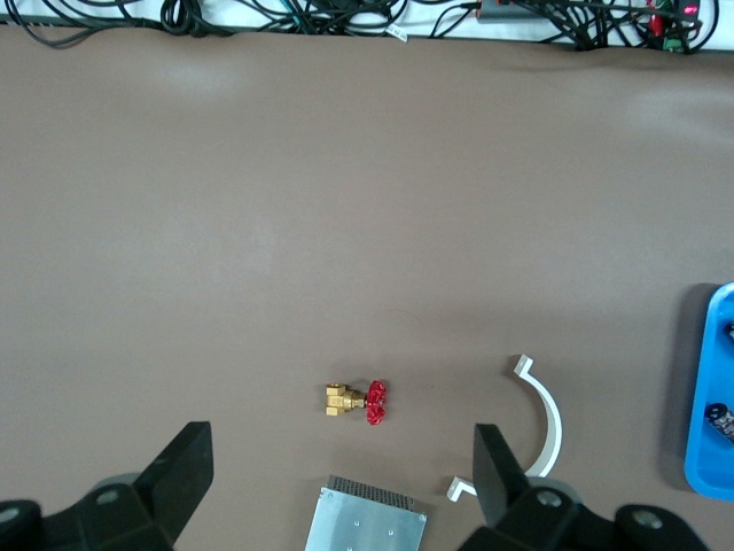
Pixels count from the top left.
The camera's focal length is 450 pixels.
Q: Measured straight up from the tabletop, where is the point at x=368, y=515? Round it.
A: 0.04 meters
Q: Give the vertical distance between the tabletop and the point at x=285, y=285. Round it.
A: 0.00 meters
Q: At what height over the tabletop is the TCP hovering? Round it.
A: 0.40 meters
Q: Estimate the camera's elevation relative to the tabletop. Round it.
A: 0.56 meters
